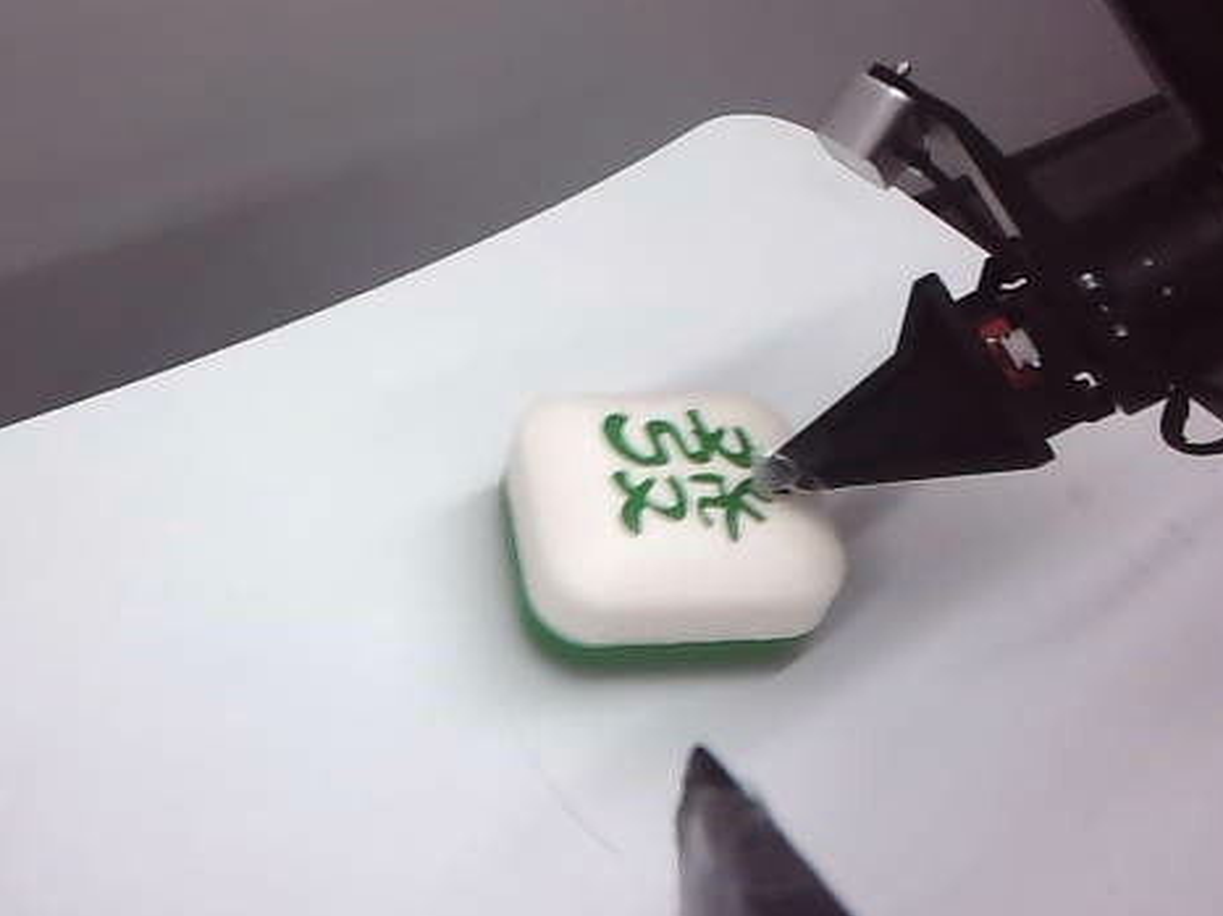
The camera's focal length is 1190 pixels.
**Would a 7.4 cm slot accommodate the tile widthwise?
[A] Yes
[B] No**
B

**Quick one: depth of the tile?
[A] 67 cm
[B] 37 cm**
B

